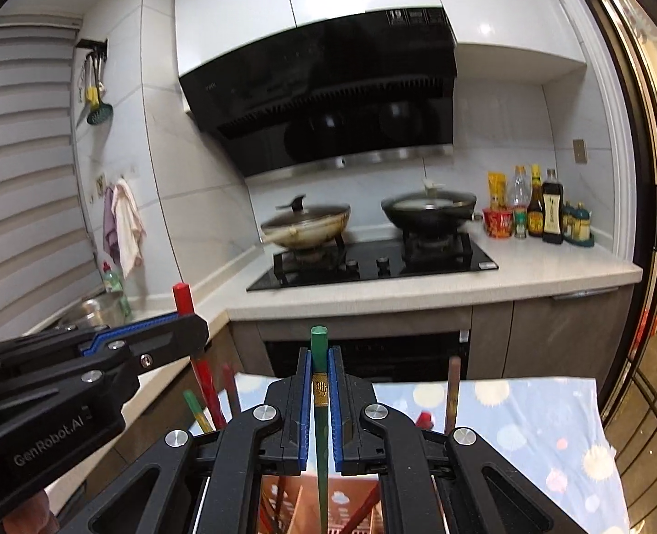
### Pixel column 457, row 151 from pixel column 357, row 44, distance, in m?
~0.611 m

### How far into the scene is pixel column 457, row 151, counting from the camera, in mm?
~1026 mm

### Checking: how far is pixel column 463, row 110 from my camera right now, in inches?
~37.8 in

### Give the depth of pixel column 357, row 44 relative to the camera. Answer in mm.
~645 mm

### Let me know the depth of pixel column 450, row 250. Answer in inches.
~33.1 in

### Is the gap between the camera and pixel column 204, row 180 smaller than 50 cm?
nope

